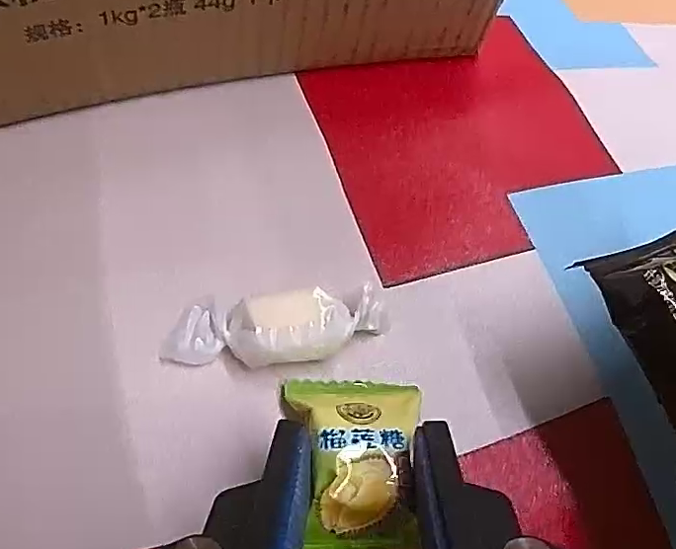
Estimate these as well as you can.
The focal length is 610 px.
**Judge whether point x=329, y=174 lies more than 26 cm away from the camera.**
no

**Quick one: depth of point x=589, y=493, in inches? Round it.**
Approximately 5 in.

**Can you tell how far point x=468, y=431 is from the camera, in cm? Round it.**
14 cm, roughly.

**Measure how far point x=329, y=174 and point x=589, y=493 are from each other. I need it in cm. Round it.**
Just about 11 cm.

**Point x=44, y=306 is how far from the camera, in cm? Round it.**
That's 14 cm.

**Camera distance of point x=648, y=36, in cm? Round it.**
24 cm, roughly.

